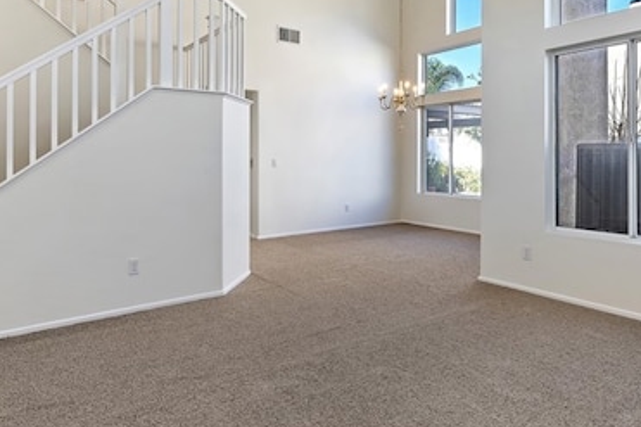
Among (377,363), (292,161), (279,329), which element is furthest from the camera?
(292,161)

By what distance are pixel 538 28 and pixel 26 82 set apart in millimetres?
4961

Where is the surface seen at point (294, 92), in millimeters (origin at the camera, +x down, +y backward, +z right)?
(-2041, -7778, -409)

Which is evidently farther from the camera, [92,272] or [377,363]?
[92,272]

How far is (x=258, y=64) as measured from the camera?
289 inches

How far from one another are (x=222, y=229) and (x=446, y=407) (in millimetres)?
2593

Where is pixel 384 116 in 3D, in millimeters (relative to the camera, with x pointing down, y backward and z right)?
(-1887, -8934, 1255)

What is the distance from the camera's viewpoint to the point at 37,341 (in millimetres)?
3494

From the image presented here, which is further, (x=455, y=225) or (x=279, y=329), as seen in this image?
(x=455, y=225)

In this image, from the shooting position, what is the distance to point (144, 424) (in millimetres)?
2452

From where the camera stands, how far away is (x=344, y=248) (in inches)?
269

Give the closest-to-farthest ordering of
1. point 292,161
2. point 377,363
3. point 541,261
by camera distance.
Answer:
point 377,363 < point 541,261 < point 292,161

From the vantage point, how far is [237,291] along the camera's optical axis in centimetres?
469

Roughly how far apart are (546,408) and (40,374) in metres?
2.82

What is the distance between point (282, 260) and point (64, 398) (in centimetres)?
351

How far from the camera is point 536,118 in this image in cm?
431

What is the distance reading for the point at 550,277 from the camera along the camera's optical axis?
4.40 metres

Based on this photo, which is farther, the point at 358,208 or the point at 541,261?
the point at 358,208

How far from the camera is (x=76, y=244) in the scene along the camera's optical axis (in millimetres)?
3755

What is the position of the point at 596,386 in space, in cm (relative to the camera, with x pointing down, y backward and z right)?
(96, -274, 157)

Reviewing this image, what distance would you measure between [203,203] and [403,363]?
2229 mm

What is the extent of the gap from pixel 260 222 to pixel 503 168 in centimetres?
411

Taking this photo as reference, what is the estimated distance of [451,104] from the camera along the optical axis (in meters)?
8.25
